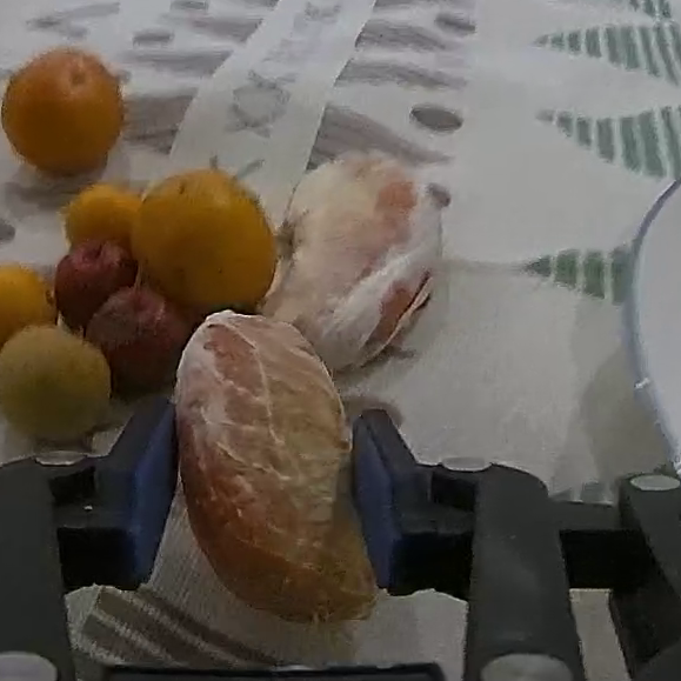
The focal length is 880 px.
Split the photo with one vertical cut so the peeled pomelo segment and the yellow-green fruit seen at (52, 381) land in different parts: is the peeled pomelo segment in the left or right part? Right.
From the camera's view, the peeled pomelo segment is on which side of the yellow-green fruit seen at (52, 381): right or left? Right.
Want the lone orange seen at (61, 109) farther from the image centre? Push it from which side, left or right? Right.
